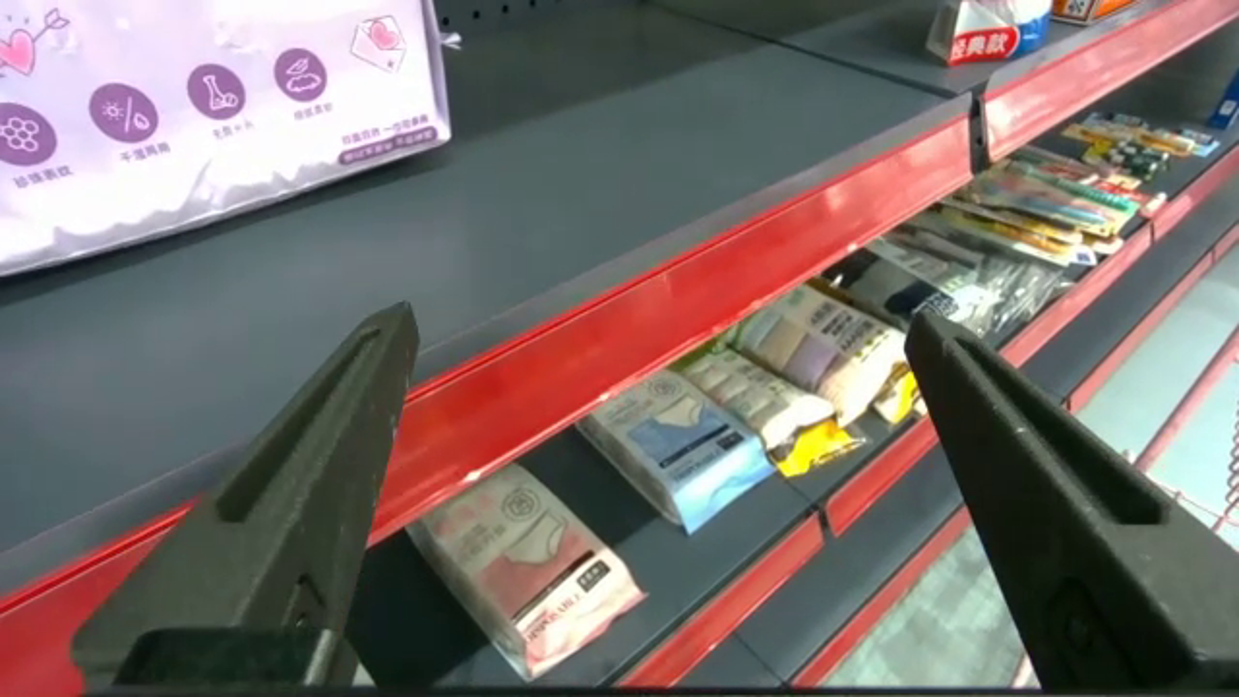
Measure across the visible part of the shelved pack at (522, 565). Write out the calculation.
Real size ≈ 12.8 cm
Opposite edges: (467, 611), (578, 520)
Size in the image = √((578 - 467)² + (611 - 520)²) = 144 px
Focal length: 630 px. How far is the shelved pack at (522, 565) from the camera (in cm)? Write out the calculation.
Distance from the camera = focal length × real size / size in the image = 630 × 12.8 / 144 = 56.0 cm
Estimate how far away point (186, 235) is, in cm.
27.5
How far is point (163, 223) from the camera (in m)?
0.254
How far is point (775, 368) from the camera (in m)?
0.766
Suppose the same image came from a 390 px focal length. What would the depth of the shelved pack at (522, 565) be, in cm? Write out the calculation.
Distance from the camera = focal length × real size / size in the image = 390 × 12.8 / 144 = 34.7 cm
